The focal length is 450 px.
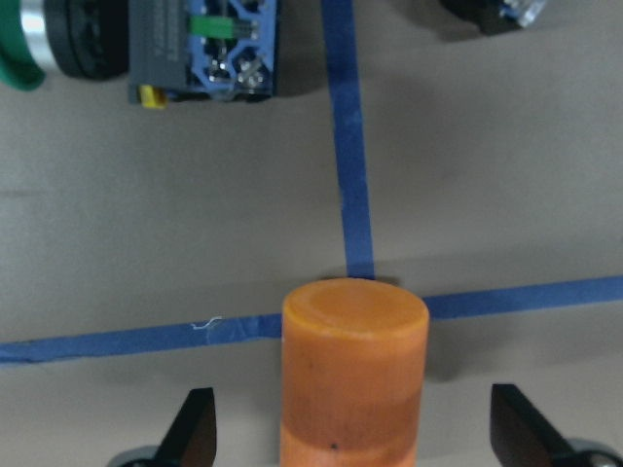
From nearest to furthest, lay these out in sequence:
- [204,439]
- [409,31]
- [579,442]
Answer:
[204,439], [409,31], [579,442]

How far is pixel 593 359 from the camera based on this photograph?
0.178 metres

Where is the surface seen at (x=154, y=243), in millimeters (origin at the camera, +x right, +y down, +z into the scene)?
(-60, 4, 168)

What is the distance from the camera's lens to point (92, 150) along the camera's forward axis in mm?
161

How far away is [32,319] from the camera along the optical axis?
0.560 feet

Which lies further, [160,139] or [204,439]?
[160,139]

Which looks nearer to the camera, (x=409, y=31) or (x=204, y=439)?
(x=204, y=439)

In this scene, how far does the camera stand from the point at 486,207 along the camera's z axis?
0.549ft

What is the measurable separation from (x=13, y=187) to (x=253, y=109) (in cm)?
9.1

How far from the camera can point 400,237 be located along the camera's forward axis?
6.60 inches

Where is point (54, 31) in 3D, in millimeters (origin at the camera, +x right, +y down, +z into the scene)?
(-75, -58, 129)

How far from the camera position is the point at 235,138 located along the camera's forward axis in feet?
0.526

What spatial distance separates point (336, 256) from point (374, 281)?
1.7cm

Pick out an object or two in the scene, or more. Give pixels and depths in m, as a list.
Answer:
- orange cylinder (355, 361): 0.136 m

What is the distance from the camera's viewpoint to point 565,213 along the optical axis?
16.9cm

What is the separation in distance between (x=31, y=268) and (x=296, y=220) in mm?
100

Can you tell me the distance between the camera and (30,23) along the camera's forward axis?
5.08 inches

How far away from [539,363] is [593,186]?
72 mm
